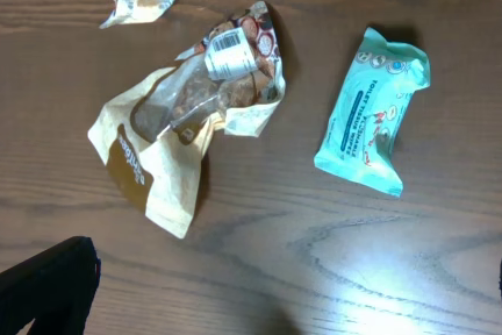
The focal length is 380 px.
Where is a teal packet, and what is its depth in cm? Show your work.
Location: (391, 68)
Edge pixels: (355, 181), (408, 45)
Span in the image = sqrt((408 - 355)^2 + (181 - 45)^2) = 146 px
Actual span ≈ 11.2 cm
Depth = focal length * actual span / span in the image = 380 * 11.2 / 146 = 29.2 cm
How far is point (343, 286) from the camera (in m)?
0.34
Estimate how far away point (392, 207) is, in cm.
32.7
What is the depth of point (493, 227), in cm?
30.9
